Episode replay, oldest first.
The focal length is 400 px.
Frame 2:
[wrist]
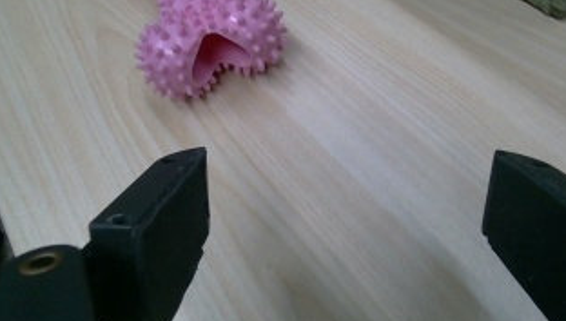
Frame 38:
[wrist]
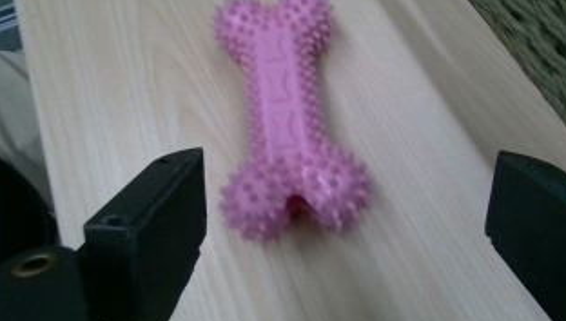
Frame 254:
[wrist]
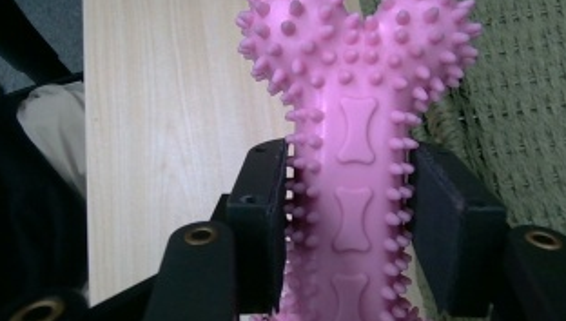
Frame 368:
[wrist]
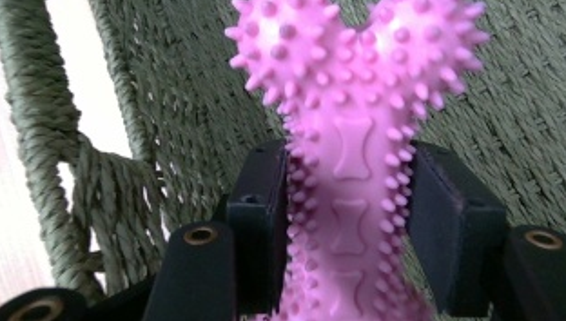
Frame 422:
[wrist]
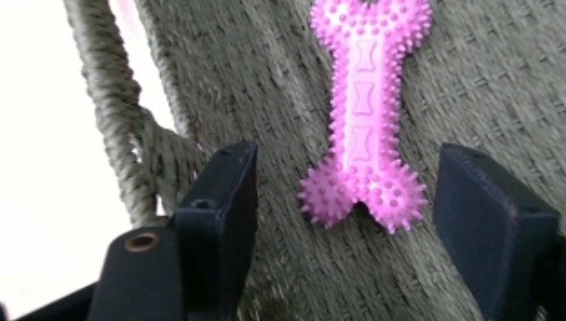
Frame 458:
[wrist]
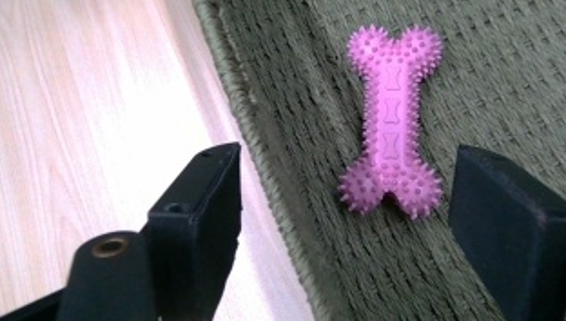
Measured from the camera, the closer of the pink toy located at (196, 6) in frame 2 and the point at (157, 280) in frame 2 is the point at (157, 280) in frame 2.
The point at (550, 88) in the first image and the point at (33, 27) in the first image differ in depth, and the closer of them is the point at (550, 88) in the first image.
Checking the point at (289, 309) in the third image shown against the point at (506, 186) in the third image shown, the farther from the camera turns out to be the point at (506, 186) in the third image shown.
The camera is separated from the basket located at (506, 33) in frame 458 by 24.7 centimetres.
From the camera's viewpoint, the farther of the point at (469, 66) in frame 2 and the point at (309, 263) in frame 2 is the point at (469, 66) in frame 2.
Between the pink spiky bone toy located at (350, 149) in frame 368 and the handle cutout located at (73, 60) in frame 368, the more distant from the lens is the handle cutout.
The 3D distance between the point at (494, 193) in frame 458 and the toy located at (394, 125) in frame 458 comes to 14.5 centimetres.
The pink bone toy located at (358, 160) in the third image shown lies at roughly 7.8 centimetres from the camera.
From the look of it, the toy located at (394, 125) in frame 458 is 22.2 centimetres from the camera.
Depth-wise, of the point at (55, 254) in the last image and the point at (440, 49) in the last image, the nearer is the point at (440, 49) in the last image.
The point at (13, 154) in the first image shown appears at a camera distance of 16.7 centimetres.
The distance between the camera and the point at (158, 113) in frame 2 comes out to 16.6 centimetres.
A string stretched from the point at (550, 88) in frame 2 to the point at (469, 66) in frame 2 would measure 3.1 centimetres.
